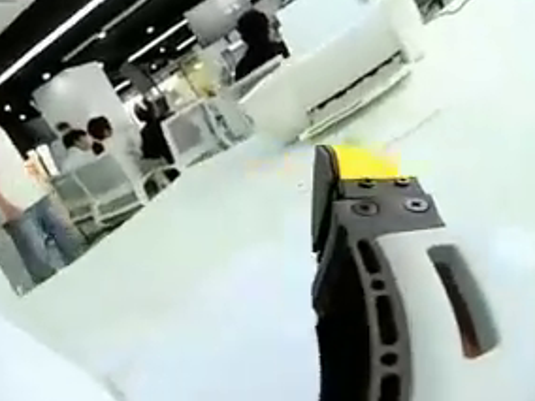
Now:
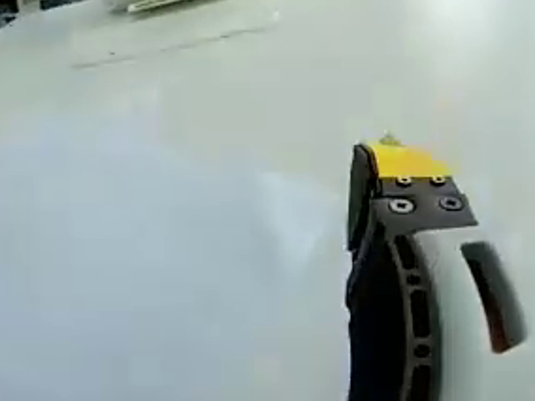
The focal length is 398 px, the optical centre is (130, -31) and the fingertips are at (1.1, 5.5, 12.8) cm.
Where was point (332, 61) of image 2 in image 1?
[502, 129]
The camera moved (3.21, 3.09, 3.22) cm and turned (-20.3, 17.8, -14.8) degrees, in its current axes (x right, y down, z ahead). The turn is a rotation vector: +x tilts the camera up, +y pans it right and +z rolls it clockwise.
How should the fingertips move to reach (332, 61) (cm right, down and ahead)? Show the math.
Match in image 1: (502, 129)
Lens distortion: too large to triangulate
Depth by eye ≈ 32.0 cm
Right of the camera ≈ 18.2 cm
Down from the camera ≈ 8.3 cm
Offset = (right, down, depth) − fingertips = (18.2, 8.3, 32.0) − (1.1, 5.5, 12.8) = (17.1, 2.8, 19.2) cm
Is that point where the fingertips would close? no
